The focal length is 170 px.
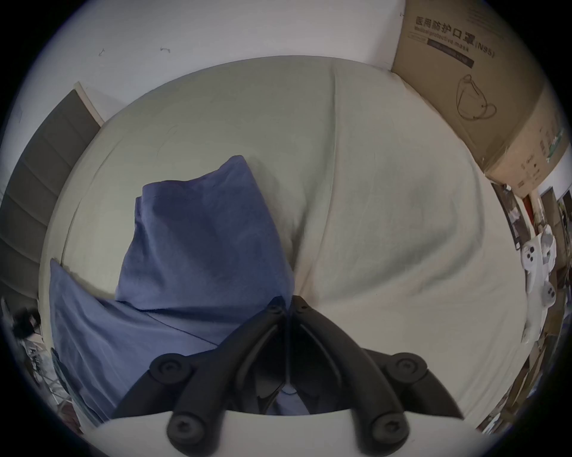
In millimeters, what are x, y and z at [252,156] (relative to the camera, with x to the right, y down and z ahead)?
(-36, -80, 173)

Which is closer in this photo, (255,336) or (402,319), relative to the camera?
(255,336)

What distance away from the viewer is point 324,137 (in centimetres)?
18.3

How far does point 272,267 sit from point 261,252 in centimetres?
1.6

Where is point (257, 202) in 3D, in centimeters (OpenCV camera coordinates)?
(-2.6, -2.4, 14.9)

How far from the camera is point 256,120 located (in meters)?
0.203

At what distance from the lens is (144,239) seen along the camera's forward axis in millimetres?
142

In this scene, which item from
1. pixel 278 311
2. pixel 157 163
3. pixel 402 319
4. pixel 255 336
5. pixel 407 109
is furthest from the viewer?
pixel 407 109

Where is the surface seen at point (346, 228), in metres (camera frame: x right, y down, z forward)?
(0.051, -0.001, 0.138)

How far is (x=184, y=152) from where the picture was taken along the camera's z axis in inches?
7.35

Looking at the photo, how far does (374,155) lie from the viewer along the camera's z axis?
0.565ft

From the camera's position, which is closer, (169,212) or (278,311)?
(278,311)

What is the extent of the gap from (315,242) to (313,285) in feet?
0.110

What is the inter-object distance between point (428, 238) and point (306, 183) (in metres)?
0.139

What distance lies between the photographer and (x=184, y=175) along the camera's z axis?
17.0cm

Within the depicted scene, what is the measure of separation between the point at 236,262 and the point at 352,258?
3.76 inches

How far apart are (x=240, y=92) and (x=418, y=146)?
325 millimetres

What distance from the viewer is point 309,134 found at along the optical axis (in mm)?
186

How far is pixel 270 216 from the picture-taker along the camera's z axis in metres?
0.143

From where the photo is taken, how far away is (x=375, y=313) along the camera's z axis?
111 mm

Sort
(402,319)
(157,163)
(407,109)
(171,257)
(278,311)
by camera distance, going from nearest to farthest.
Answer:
(278,311) < (402,319) < (171,257) < (157,163) < (407,109)

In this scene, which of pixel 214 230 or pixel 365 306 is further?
pixel 214 230

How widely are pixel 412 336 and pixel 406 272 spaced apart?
0.060m
